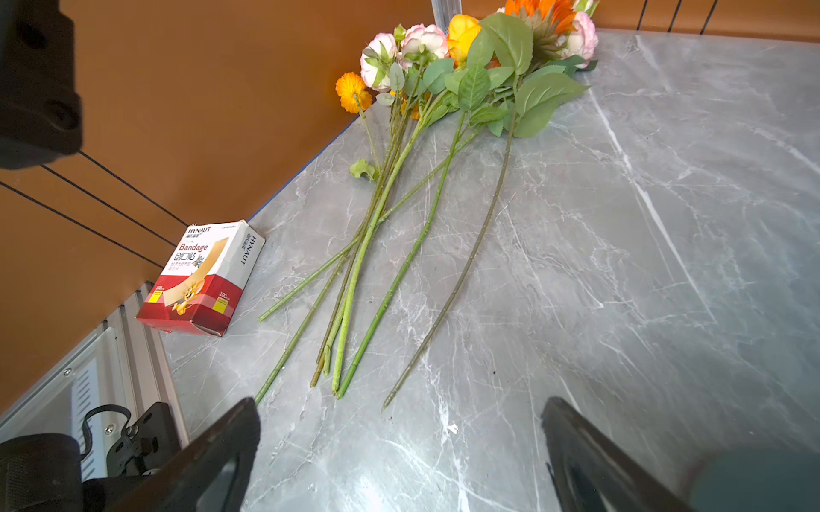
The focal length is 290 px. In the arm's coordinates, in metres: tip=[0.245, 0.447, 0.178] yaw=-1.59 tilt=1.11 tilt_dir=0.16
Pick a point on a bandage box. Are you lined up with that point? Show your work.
Bandage box: pixel (192, 301)
Going straight down, the gripper lands at: (466, 439)
Gap right in the image ≈ -0.293 m
Gap up in the image ≈ 0.131 m
Image right, in the arm's axes = (cos(yaw), sin(yaw)) = (cos(-1.59), sin(-1.59)) = (-0.019, -1.000)
Image up, in the arm's axes = (-sin(yaw), cos(yaw)) = (1.000, -0.019)
Move = gap right × image right + gap up × image up = -0.293 × (-0.019, -1.000) + 0.131 × (1.000, -0.019) = (0.137, 0.291) m
New position = tip + move = (0.245, 0.447) + (0.137, 0.291) = (0.382, 0.738) m
Length of the move = √(0.137² + 0.291²) = 0.322 m
Lined up (within 0.02 m)? 0.322 ≥ 0.02, so no
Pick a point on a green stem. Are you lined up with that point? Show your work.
Green stem: pixel (454, 146)
Going straight down, the gripper lands at: (466, 439)
Gap right in the image ≈ 0.027 m (as if seen from straight overhead; perspective puts the point's pixel left of the landing spot)
Gap up in the image ≈ 0.287 m
Image right, in the arm's axes = (cos(yaw), sin(yaw)) = (cos(-1.59), sin(-1.59)) = (-0.019, -1.000)
Image up, in the arm's axes = (-sin(yaw), cos(yaw)) = (1.000, -0.019)
Move = gap right × image right + gap up × image up = 0.027 × (-0.019, -1.000) + 0.287 × (1.000, -0.019) = (0.286, -0.032) m
New position = tip + move = (0.245, 0.447) + (0.286, -0.032) = (0.531, 0.415) m
Length of the move = √(0.286² + (-0.032)²) = 0.288 m
Lined up (within 0.02 m)? 0.288 ≥ 0.02, so no
